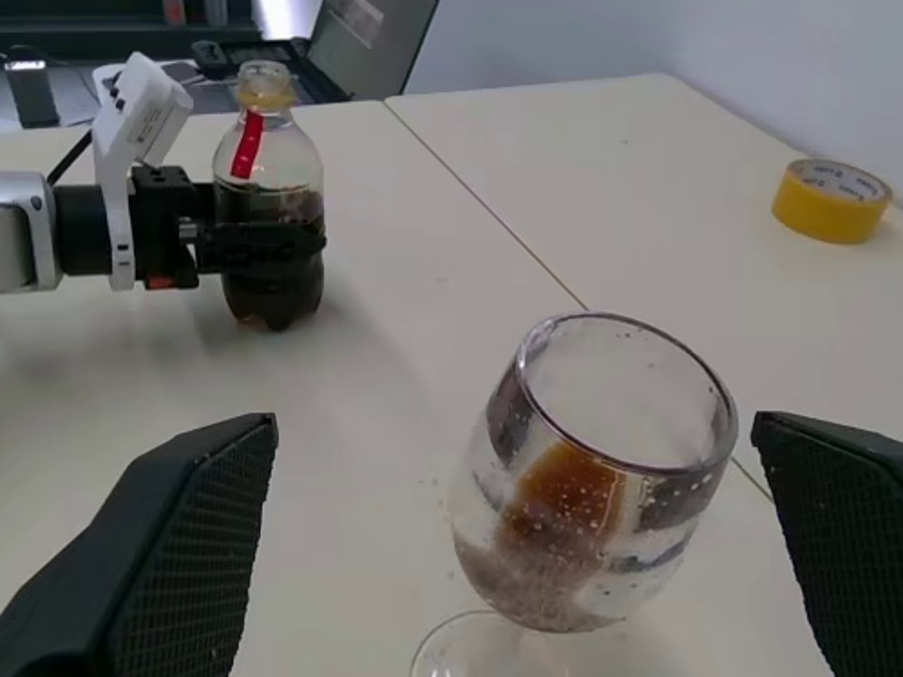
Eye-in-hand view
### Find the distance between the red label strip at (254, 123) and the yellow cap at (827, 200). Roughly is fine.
approximately 45 centimetres

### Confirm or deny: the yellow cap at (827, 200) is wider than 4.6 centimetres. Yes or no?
yes

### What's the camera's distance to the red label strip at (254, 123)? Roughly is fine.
approximately 37 centimetres

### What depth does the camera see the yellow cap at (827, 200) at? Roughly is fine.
approximately 57 centimetres

